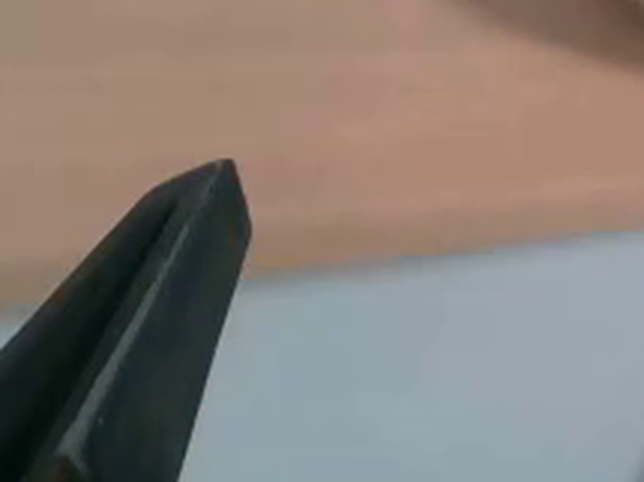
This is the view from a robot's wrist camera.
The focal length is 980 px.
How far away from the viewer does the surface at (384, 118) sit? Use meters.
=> 0.28 meters
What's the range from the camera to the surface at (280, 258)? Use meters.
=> 0.26 meters
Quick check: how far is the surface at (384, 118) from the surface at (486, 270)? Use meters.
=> 0.06 meters
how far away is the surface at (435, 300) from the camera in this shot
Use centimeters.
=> 31 centimeters
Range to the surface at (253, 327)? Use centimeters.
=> 30 centimeters
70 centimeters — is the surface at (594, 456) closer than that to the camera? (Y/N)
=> Y
